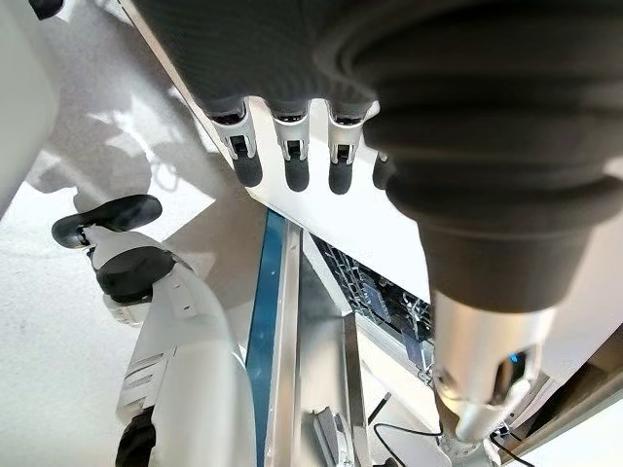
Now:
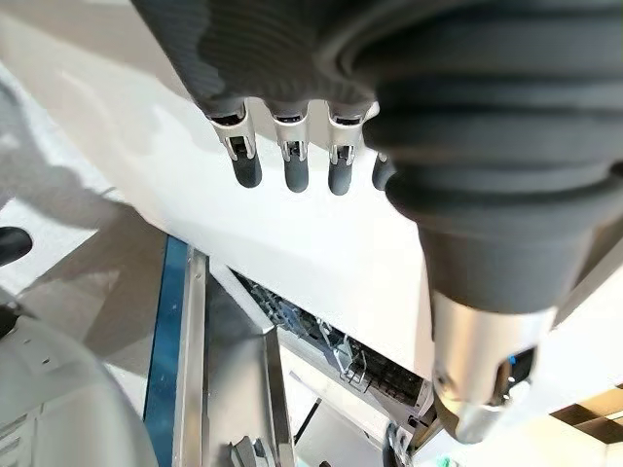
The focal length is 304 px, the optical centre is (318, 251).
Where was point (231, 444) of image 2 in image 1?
[313, 412]
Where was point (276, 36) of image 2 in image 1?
on the gripper
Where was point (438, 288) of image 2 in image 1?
on the gripper
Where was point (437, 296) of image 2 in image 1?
on the gripper
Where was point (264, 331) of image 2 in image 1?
[343, 314]
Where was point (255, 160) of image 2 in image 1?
on the gripper
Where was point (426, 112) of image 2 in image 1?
on the gripper
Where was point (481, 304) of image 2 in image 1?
on the gripper
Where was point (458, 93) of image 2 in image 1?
on the gripper
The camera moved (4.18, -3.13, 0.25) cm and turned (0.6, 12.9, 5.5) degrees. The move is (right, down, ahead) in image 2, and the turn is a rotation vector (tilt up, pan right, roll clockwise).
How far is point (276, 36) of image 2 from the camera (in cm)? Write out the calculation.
In image 1: it moves with the camera, so can't triangulate
Depth ≈ 6.7 cm
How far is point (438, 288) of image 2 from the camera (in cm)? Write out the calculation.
In image 1: it moves with the camera, so can't triangulate
Depth ≈ 8.4 cm
